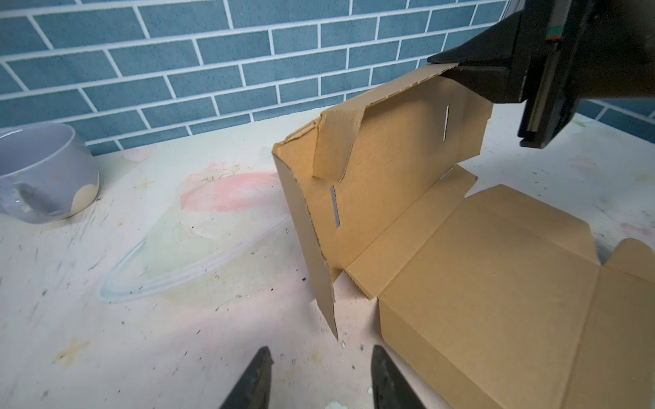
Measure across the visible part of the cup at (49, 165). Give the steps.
Real size ≈ 12.8 cm
Edges: (49, 123), (49, 221)
Size in the image = 221 - 123 = 98 px
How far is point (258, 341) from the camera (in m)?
0.21
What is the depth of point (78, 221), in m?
0.31
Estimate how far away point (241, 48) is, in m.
0.41
